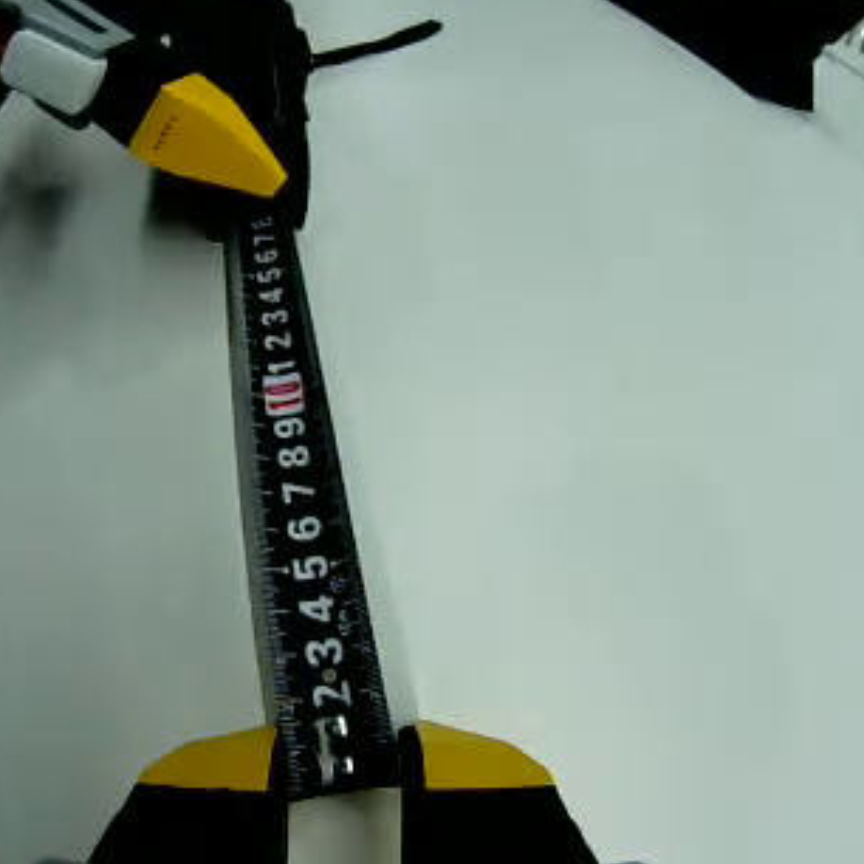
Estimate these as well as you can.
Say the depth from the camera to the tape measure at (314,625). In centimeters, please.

11.9 centimeters

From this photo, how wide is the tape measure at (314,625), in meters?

0.025 meters

